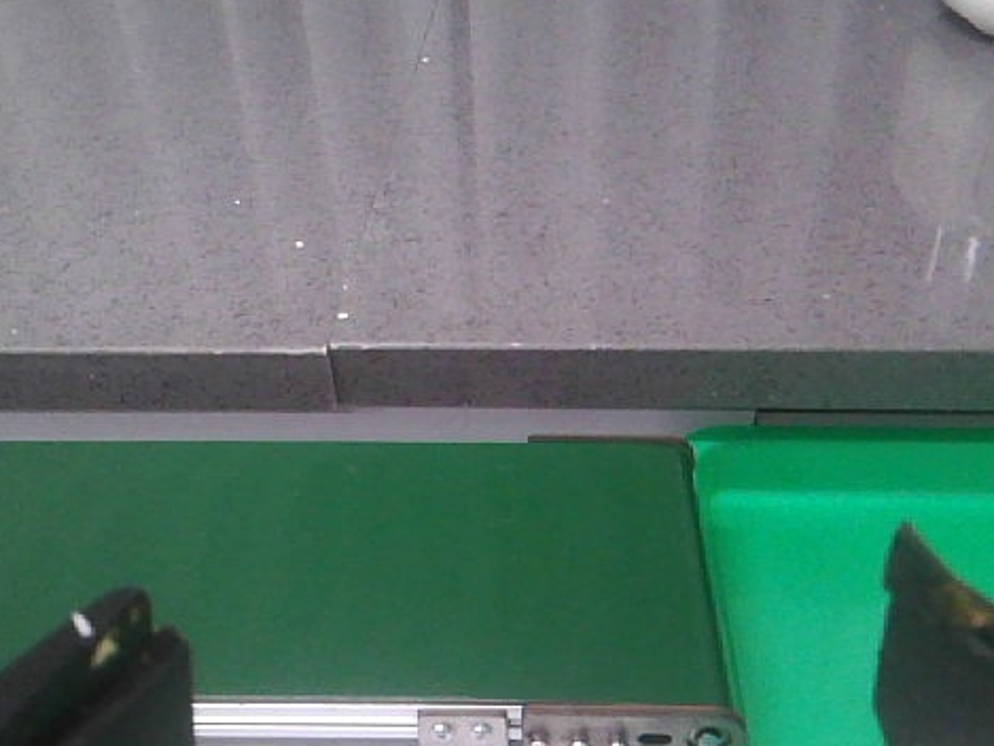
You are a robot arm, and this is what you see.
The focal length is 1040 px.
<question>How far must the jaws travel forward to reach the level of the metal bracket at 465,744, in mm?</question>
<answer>222 millimetres.</answer>
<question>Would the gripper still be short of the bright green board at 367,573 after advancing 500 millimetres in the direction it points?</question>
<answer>No.</answer>
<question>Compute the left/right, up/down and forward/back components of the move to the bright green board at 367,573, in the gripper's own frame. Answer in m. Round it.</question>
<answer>0.06 metres to the left; 0.16 metres down; 0.28 metres forward.</answer>
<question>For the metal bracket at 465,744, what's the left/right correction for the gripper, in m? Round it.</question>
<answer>0.02 metres to the left.</answer>
